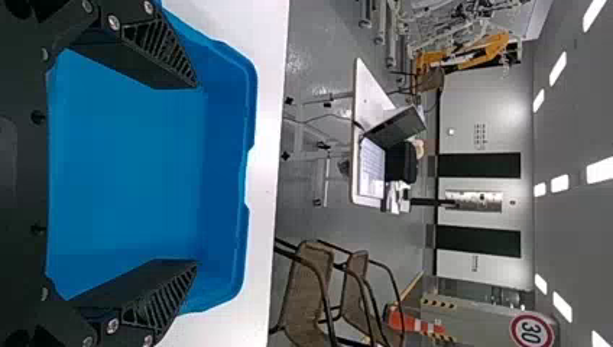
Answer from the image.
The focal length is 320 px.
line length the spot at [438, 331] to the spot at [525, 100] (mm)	5203
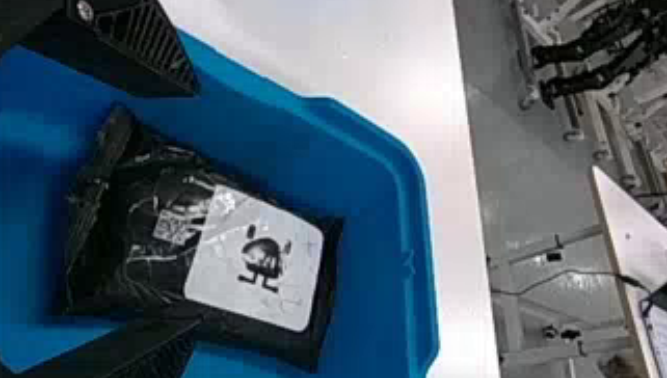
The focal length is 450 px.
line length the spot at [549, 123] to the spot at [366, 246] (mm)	3218
